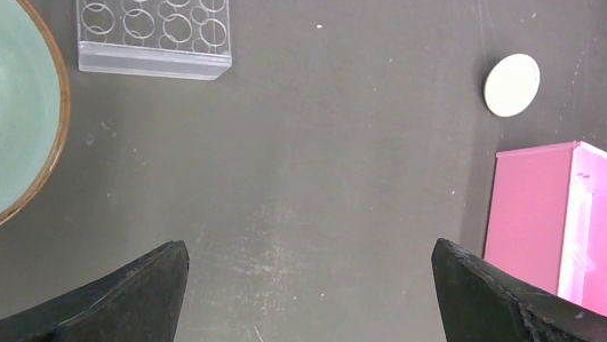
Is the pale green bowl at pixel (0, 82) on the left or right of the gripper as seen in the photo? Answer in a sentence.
From the hand's current position, the pale green bowl at pixel (0, 82) is to the left.
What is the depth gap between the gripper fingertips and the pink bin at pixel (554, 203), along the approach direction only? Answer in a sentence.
Along the tool axis, the pink bin at pixel (554, 203) sits beyond the tool tip by 12.9 cm.
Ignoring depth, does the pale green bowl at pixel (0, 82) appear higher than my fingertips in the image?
Yes.
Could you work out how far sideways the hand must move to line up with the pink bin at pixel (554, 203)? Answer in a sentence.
Measured sideways from the fingers, the position of the pink bin at pixel (554, 203) is 18.4 cm to the right.
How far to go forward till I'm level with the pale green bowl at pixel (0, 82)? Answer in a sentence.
Moving straight along its axis, the tool tip reaches the level of the pale green bowl at pixel (0, 82) after 8.2 cm.
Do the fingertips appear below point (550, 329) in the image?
No.
